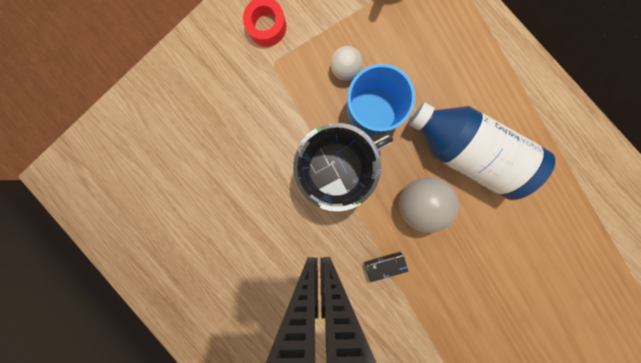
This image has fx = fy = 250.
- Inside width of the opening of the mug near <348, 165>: 8.3 cm
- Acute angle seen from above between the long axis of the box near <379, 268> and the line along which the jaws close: 16°
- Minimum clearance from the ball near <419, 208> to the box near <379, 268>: 3.9 cm
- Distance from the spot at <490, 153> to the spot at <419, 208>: 9.3 cm
